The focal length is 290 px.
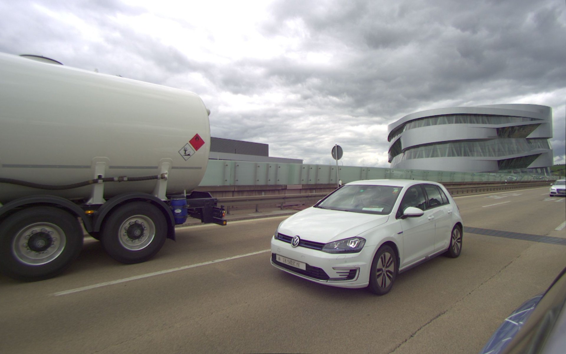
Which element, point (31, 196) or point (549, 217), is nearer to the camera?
point (31, 196)

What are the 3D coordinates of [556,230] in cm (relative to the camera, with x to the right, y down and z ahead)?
(764, 151, 807)

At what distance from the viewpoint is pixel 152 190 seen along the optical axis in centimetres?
595

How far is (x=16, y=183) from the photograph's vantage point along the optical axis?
4.35 metres

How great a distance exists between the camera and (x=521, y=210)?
13.0 metres

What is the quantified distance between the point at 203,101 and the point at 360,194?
3830 mm

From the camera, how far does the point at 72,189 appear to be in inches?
195

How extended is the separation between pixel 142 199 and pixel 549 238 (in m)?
9.68

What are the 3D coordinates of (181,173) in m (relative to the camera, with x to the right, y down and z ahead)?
(-1.97, -0.01, 5.88)

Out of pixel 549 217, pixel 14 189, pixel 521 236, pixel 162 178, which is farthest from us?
pixel 549 217

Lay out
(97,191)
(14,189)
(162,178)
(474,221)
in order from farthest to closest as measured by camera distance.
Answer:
(474,221), (162,178), (97,191), (14,189)

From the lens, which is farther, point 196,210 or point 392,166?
point 392,166

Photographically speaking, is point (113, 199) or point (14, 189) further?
point (113, 199)

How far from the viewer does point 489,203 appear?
1646cm

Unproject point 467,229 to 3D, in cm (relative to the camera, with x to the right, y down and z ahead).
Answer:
(519, 149, 803)

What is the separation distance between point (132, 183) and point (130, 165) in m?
0.46

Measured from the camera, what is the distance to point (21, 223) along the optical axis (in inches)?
170

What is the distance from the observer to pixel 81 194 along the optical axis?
513 centimetres

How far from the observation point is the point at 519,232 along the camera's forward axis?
7.87m

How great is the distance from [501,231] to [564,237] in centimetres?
124

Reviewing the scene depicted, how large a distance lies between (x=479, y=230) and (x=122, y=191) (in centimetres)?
888

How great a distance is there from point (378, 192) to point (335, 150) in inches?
382

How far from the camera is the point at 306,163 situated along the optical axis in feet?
48.9
